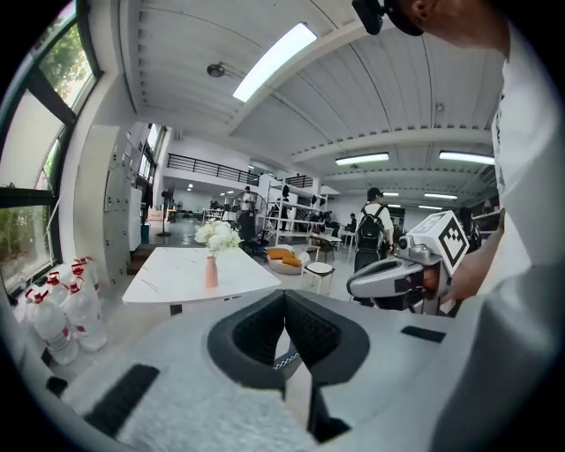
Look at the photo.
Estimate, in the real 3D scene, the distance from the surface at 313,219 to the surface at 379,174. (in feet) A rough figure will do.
8 feet.
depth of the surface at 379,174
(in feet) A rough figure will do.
11 feet.
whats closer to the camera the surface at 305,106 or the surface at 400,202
The surface at 305,106.
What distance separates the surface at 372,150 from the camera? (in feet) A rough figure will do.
8 feet.
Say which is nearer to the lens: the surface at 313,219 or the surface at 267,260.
The surface at 267,260.
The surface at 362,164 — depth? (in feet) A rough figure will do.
11 feet.
